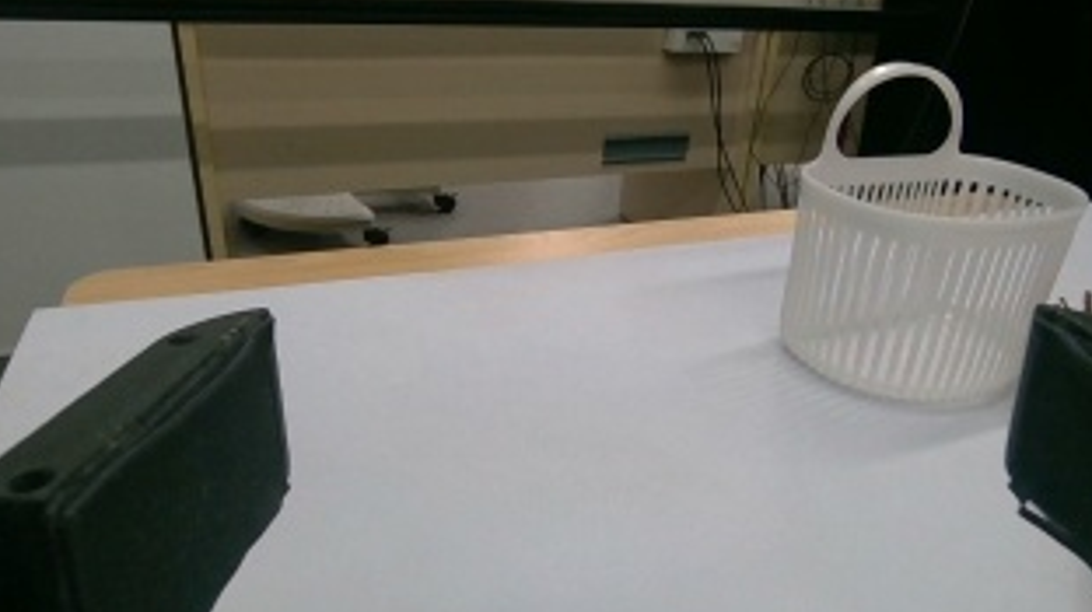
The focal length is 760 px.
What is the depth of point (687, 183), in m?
1.903
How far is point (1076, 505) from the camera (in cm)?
7.9
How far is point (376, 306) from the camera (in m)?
0.413
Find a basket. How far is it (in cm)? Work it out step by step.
Position in the image: (936, 229)
Edge pixels: (801, 192), (1048, 291)
Size in pixels = sqrt((1048 - 801)^2 + (291 - 192)^2) = 266 px
Actual size ≈ 11.9 cm
Depth = focal length * actual size / size in pixels = 760 * 11.9 / 266 = 34.0 cm
